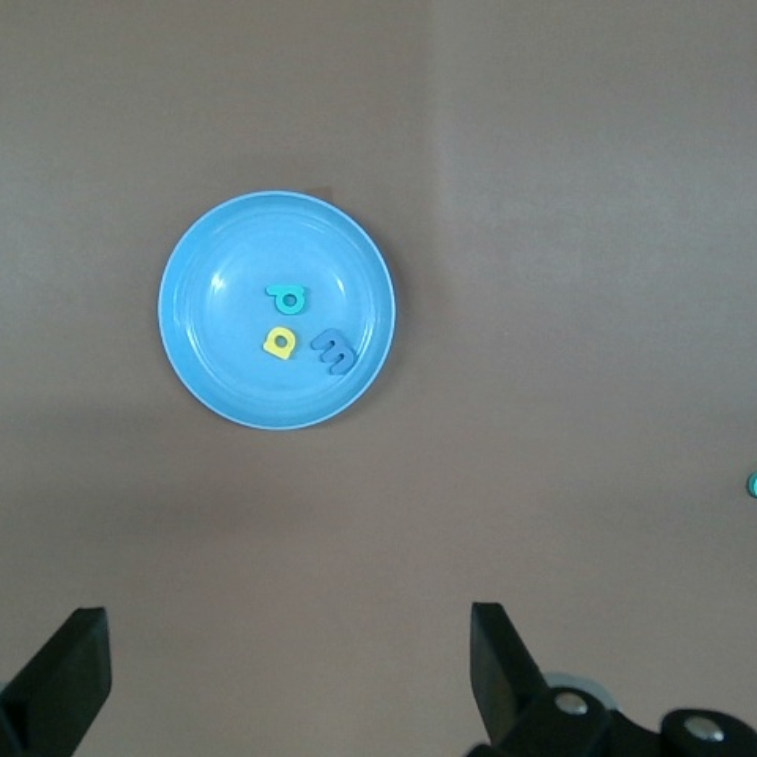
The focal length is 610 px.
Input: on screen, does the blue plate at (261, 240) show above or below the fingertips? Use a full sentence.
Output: In the frame, the blue plate at (261, 240) is above the fingertips.
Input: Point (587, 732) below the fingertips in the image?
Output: Yes.
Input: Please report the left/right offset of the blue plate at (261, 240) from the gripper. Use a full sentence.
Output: The TCP must translate sideways to align with the blue plate at (261, 240), by 5.0 centimeters to the left.
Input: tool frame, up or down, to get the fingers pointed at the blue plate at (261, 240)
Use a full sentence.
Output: In the gripper frame, the vertical direction toward the blue plate at (261, 240) is up.
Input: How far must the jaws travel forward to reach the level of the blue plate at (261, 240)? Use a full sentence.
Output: Moving straight along its axis, the tool tip reaches the level of the blue plate at (261, 240) after 36.8 centimeters.
